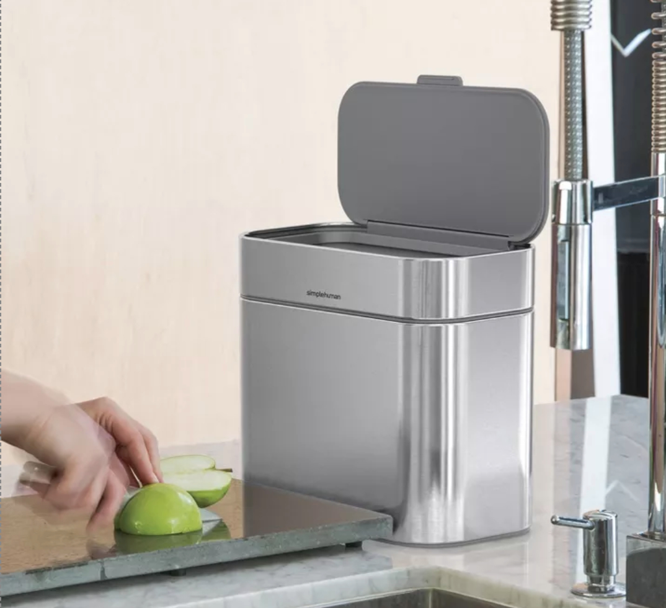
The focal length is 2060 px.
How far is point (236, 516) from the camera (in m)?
1.469
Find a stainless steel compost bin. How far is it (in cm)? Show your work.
Location: (404, 316)
Endpoints: (394, 540), (448, 80)
Apparent size = √((448 - 394)² + (540 - 80)²) = 463 px
Physical size ≈ 34.2 cm
Depth = focal length × physical size / apparent size = 2060 × 34.2 / 463 = 152.2 cm
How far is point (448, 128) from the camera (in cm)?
158.6
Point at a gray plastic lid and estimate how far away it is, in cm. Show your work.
Location: (446, 157)
Endpoints: (340, 141), (547, 175)
Apparent size = √((547 - 340)² + (175 - 141)²) = 210 px
Physical size ≈ 16.3 cm
Depth = focal length × physical size / apparent size = 2060 × 16.3 / 210 = 159.9 cm
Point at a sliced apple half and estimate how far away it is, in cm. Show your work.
Location: (203, 484)
Endpoints: (164, 479), (228, 489)
Apparent size = √((228 - 164)² + (489 - 479)²) = 65 px
Physical size ≈ 4.8 cm
Depth = focal length × physical size / apparent size = 2060 × 4.8 / 65 = 152.1 cm
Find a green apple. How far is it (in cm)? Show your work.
Location: (154, 542)
Endpoints: (116, 544), (201, 538)
Apparent size = √((201 - 116)² + (544 - 538)²) = 85 px
Physical size ≈ 5.8 cm
Depth = focal length × physical size / apparent size = 2060 × 5.8 / 85 = 140.6 cm
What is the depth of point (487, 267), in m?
1.472
